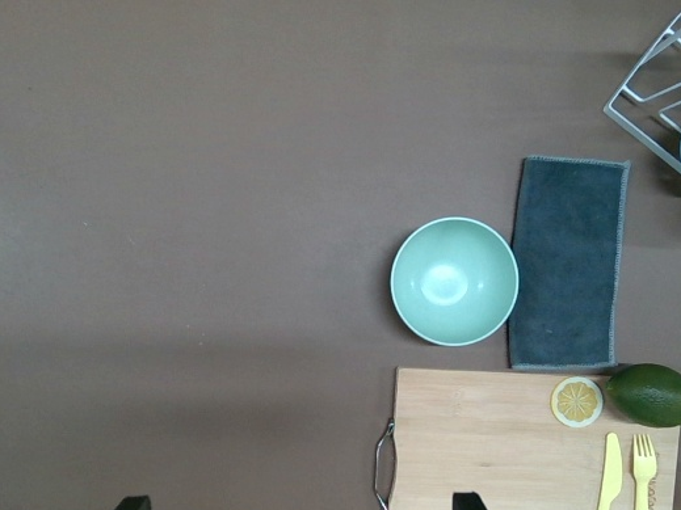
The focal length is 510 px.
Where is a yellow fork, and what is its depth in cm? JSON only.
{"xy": [644, 466], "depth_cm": 57.3}
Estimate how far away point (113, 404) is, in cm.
58.1
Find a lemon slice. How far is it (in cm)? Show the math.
Pixel: (577, 396)
Opposite edges: (551, 401), (602, 401)
Size in pixels = 602 - 551 = 51 px
Actual size ≈ 5.9 cm
Depth = focal length · actual size / size in pixels = 510 · 5.9 / 51 = 59.0 cm
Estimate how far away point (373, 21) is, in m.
0.562
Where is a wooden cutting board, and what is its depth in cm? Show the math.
Pixel: (475, 431)
Opposite edges: (396, 468), (673, 481)
Size in pixels = √((673 - 396)² + (481 - 468)²) = 277 px
Actual size ≈ 32.1 cm
Depth = focal length · actual size / size in pixels = 510 · 32.1 / 277 = 59.1 cm
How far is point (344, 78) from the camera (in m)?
0.565
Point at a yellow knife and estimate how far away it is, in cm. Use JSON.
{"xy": [613, 468], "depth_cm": 57.7}
